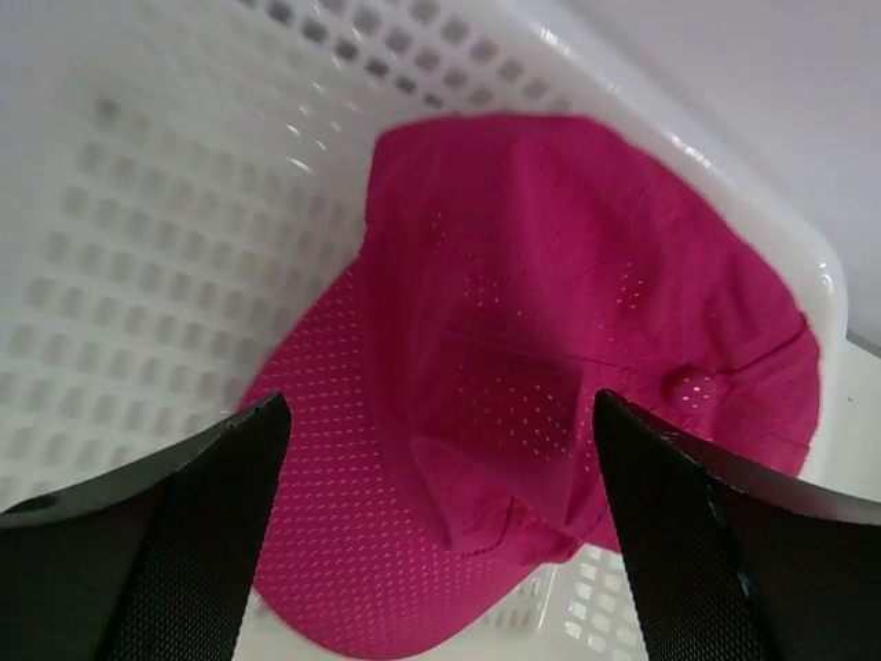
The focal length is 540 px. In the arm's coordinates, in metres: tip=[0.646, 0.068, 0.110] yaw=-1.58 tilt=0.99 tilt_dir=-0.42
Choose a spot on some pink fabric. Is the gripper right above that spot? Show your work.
Pink fabric: pixel (540, 267)
Going straight down, the gripper lands at: (362, 382)
Gap right in the picture ≈ 0.019 m
Gap up in the picture ≈ 0.035 m
Picture right, in the arm's axes = (cos(yaw), sin(yaw)) = (cos(-1.58), sin(-1.58)) = (-0.009, -1.000)
Picture up, in the arm's axes = (-sin(yaw), cos(yaw)) = (1.000, -0.009)
Move = gap right · picture right + gap up · picture up = 0.019 · (-0.009, -1.000) + 0.035 · (1.000, -0.009) = (0.035, -0.019) m
New position = tip + move = (0.646, 0.068) + (0.035, -0.019) = (0.681, 0.049) m
Distance to move = √(0.035² + (-0.019)²) = 0.040 m
Lined up (within 0.02 m)? 0.040 ≥ 0.02, so no
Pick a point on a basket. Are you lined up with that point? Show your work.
Basket: pixel (187, 138)
Going straight down, the gripper lands at: (362, 382)
Gap right in the picture ≈ -0.056 m
Gap up in the picture ≈ 0.086 m
Picture right, in the arm's axes = (cos(yaw), sin(yaw)) = (cos(-1.58), sin(-1.58)) = (-0.009, -1.000)
Picture up, in the arm's axes = (-sin(yaw), cos(yaw)) = (1.000, -0.009)
Move = gap right · picture right + gap up · picture up = -0.056 · (-0.009, -1.000) + 0.086 · (1.000, -0.009) = (0.087, 0.055) m
New position = tip + move = (0.646, 0.068) + (0.087, 0.055) = (0.733, 0.123) m
Distance to move = √(0.087² + 0.055²) = 0.103 m
Lined up (within 0.02 m)? 0.103 ≥ 0.02, so no
